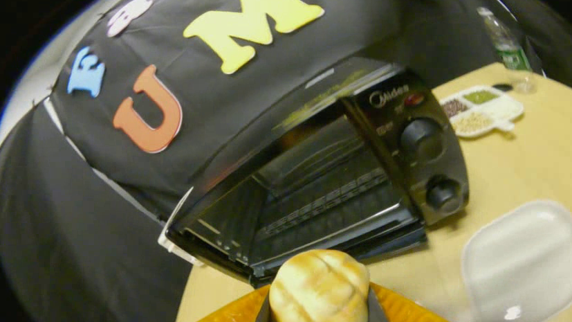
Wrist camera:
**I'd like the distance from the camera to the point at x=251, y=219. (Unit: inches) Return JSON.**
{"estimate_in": 14.0}

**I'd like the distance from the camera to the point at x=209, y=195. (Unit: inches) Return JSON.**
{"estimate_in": 8.4}

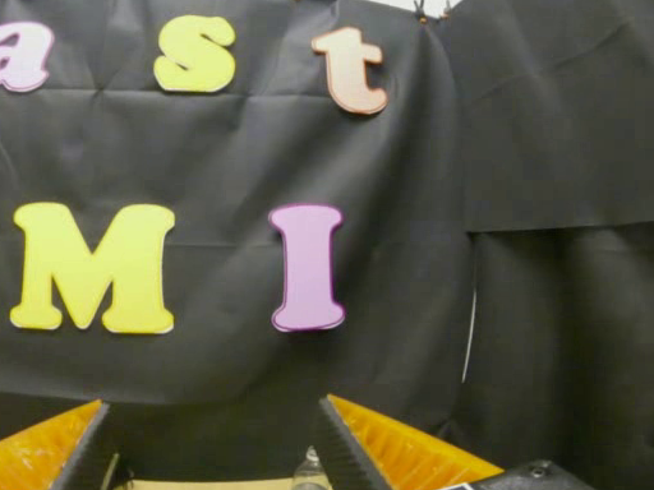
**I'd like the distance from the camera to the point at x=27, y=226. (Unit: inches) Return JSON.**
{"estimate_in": 26.0}

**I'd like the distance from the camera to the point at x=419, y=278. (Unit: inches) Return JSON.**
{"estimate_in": 38.0}

